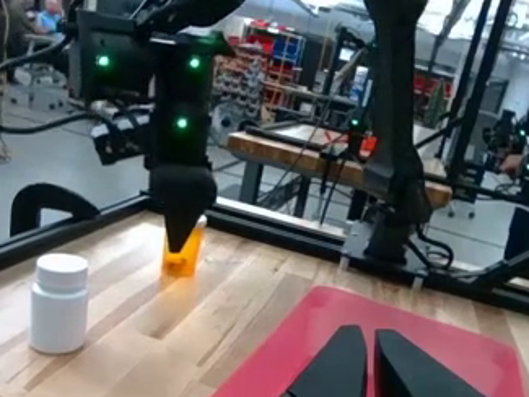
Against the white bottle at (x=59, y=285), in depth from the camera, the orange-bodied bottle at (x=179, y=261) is farther.
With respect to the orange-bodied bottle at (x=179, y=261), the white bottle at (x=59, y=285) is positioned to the left in the frame.
